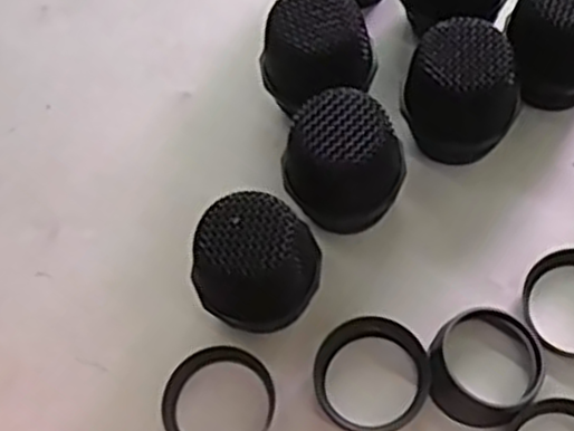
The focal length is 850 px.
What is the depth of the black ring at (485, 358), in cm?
32.6
